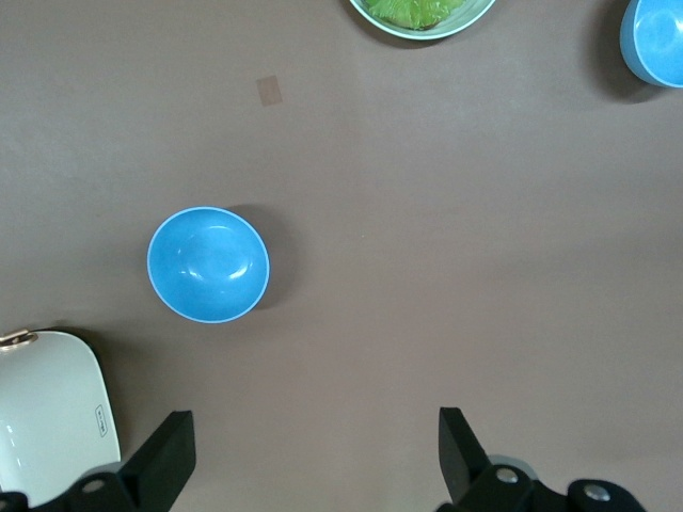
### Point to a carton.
No carton in this image.

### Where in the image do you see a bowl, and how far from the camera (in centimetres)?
(208, 266), 50.2 centimeters

